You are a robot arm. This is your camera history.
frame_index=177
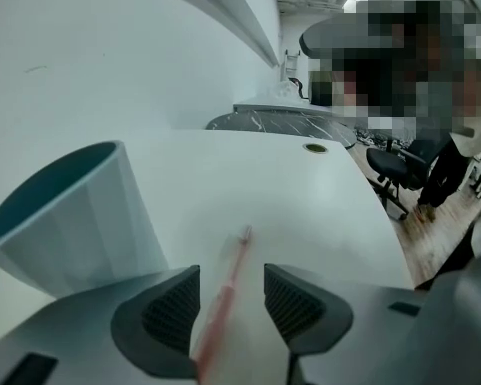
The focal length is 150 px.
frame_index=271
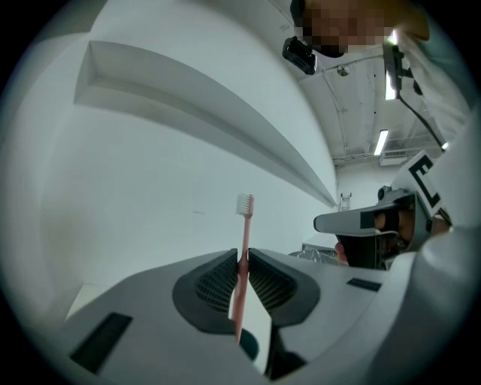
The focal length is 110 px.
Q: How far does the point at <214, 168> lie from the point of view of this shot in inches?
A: 17.6
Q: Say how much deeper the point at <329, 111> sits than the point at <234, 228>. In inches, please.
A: 43.5
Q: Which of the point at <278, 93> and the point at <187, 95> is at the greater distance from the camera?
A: point at <278, 93>
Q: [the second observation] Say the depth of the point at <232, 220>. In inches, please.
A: 19.7
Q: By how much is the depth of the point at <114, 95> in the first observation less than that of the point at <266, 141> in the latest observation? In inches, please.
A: 13.0
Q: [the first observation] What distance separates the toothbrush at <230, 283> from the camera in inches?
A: 4.7
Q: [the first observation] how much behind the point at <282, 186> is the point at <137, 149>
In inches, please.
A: 6.2
